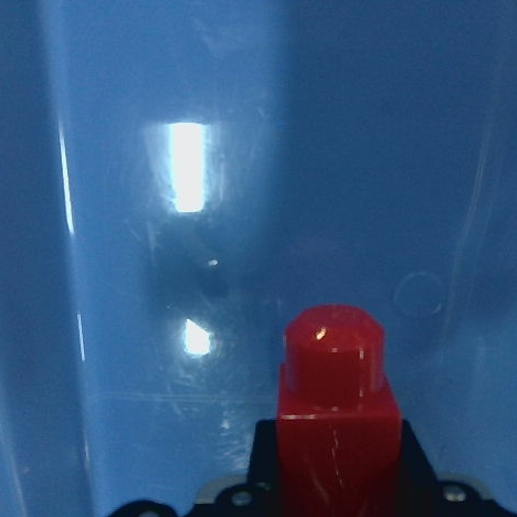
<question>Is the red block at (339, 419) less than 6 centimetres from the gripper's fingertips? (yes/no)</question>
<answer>Yes.</answer>
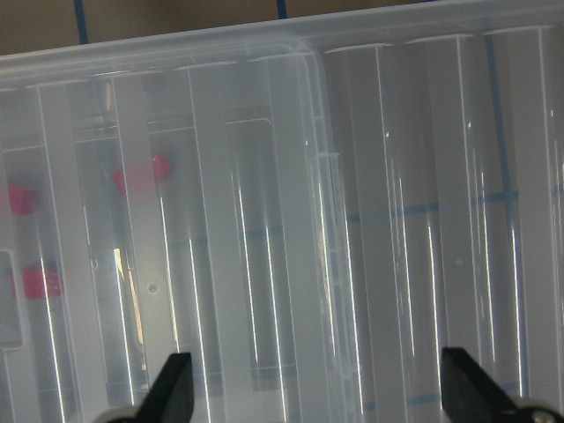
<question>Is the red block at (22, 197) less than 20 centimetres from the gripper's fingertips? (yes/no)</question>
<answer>No.</answer>
